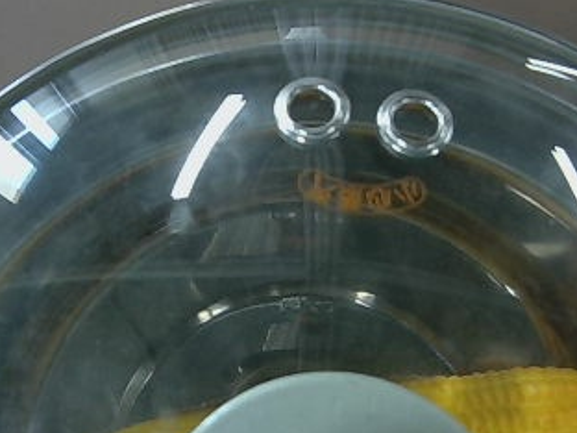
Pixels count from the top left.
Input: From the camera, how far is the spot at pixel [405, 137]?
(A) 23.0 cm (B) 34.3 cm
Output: A
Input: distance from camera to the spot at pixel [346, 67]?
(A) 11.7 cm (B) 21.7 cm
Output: B
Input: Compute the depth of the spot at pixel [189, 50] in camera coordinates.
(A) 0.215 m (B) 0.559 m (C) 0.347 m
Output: A
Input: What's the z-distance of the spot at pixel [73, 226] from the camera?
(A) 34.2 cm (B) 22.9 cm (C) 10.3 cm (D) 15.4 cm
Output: B
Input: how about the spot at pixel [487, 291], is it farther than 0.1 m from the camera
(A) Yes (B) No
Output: A
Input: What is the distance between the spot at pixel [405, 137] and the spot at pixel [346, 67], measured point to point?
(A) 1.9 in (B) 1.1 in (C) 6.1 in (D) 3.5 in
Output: B
